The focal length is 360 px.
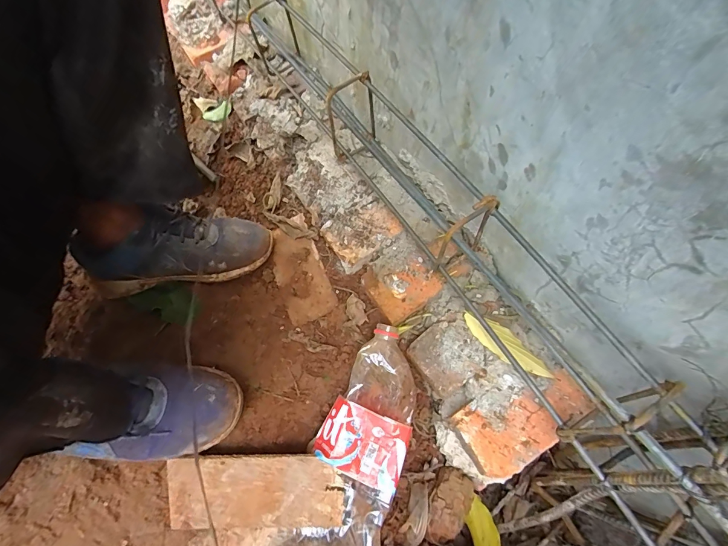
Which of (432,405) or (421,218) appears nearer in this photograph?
(432,405)

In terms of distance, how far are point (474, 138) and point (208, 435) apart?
439 millimetres

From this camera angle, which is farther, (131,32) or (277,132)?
(277,132)

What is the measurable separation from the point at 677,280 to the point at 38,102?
1.666 feet

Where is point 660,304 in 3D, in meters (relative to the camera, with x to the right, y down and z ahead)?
(0.242, 0.026, 0.291)

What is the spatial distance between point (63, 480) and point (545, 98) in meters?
0.636

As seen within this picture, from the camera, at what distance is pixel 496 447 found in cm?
38.1

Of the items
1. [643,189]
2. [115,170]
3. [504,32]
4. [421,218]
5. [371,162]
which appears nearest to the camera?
[643,189]

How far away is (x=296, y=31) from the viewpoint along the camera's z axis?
616mm

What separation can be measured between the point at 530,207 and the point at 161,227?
438 mm

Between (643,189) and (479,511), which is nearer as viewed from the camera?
(643,189)

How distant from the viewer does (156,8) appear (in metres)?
0.296

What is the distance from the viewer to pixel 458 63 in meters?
0.358

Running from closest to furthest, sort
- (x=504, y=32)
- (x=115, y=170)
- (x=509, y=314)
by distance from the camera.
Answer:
(x=504, y=32)
(x=115, y=170)
(x=509, y=314)

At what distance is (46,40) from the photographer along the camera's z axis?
25.0 centimetres

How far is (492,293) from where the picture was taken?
1.477 feet

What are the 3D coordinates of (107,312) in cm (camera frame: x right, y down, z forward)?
(-36.1, 5.6, 50.0)

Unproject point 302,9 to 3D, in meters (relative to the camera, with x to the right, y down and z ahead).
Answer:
(-0.098, -0.425, 0.574)

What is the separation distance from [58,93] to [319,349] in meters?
0.373

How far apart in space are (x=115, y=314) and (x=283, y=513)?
34.9cm

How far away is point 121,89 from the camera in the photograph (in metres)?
0.308

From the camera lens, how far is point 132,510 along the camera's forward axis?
406 millimetres

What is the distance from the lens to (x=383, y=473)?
1.271 feet
